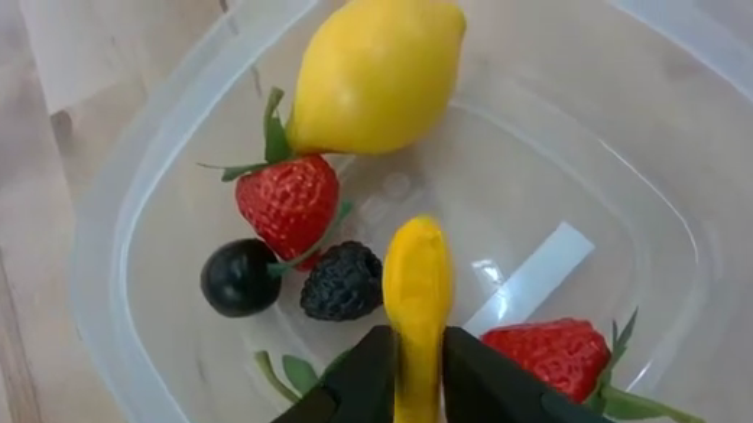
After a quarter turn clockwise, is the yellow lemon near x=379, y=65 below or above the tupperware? above
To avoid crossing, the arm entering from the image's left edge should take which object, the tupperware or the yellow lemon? the yellow lemon
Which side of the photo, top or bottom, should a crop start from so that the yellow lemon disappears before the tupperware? top
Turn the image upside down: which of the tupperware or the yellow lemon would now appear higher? the tupperware
